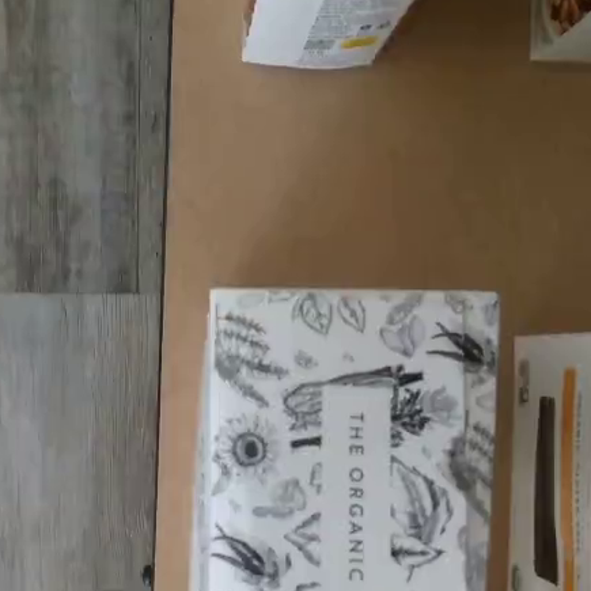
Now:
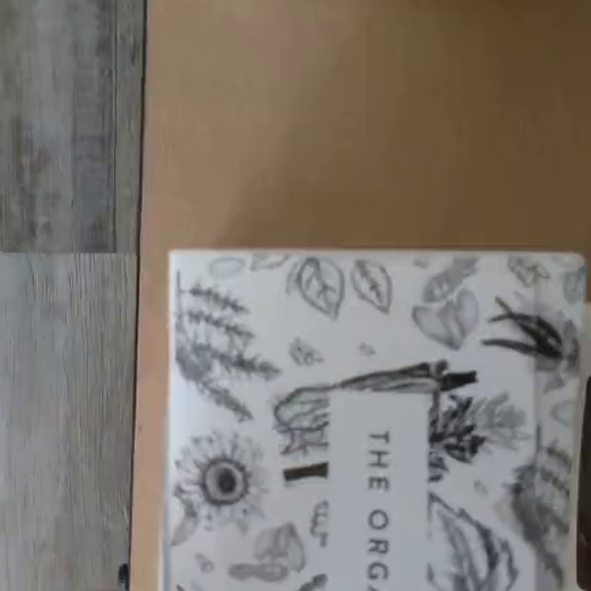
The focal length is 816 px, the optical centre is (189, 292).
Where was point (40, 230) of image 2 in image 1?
[72, 274]
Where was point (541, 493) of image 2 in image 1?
[470, 458]
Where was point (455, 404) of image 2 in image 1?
[409, 394]
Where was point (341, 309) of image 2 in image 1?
[330, 329]
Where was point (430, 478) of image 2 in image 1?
[391, 445]
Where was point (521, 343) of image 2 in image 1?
[454, 352]
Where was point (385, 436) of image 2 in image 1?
[360, 417]
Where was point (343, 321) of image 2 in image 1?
[331, 337]
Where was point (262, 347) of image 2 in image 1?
[276, 355]
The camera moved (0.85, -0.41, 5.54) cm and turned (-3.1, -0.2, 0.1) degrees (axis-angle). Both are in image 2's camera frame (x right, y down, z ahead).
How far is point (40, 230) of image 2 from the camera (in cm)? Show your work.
Same point in image 1: (72, 274)
Lens distortion: small
Corrected for the turn = (72, 274) rotated by (3.1, 0.2, -0.1) degrees = (75, 230)
Parallax in x = 75 - 40 = 35 px
Pixels from centre = 75 - 189 = -114 px
Depth = (focal length * move right - pixels from centre * move ahead) / parallax = (816 * 0.85 - (-114) * 5.54) / 35 = (693.6 - (-631.56)) / 35 = 1325.16 / 35 = 37.9 cm
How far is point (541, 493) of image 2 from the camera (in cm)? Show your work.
Same point in image 1: (470, 458)
Lens distortion: small
Corrected for the turn = (470, 458) rotated by (3.1, 0.2, -0.1) degrees = (471, 412)
Parallax in y = 412 - 493 = -81 px
Pixels from centre = 412 - 292 = 120 px
Depth = (focal length * move down - pixels from centre * move ahead) / parallax = (816 * (-0.41) - 120 * 5.54) / (-81) = (-334.56 - 664.8) / (-81) = -999.36 / (-81) = 12.3 cm
